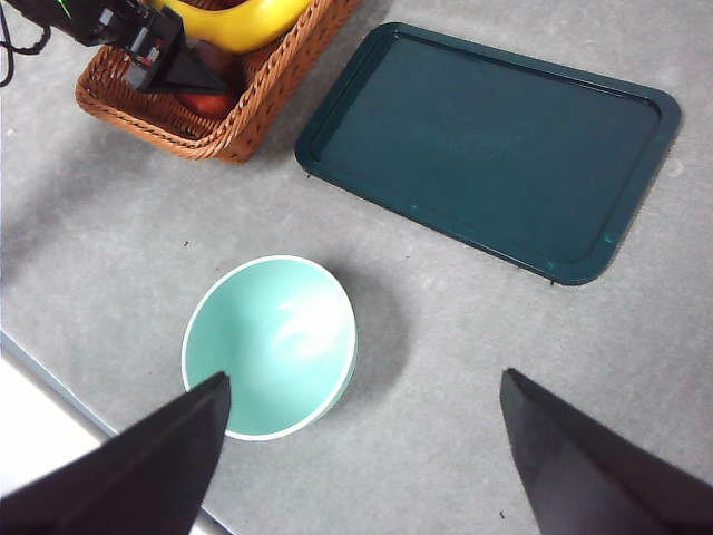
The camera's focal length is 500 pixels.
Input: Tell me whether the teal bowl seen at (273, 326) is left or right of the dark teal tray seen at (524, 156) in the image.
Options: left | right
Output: left
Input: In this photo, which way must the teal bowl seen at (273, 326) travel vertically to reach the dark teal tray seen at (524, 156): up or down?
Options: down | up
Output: up
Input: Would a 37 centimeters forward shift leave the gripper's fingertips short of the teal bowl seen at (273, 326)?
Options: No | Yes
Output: No
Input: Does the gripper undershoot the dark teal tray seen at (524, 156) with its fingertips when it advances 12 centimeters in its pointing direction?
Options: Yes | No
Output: Yes
